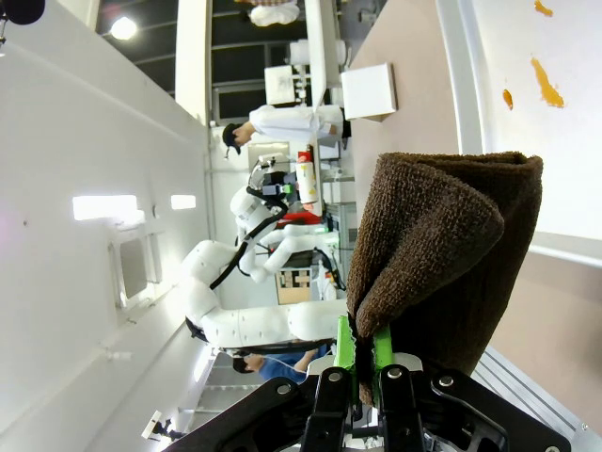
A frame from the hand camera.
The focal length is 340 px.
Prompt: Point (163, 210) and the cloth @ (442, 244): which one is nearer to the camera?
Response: cloth @ (442, 244)

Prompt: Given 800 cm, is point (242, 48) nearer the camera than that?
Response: yes

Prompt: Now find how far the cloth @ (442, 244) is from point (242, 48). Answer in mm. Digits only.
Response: 6158

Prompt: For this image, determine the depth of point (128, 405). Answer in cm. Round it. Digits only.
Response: 250

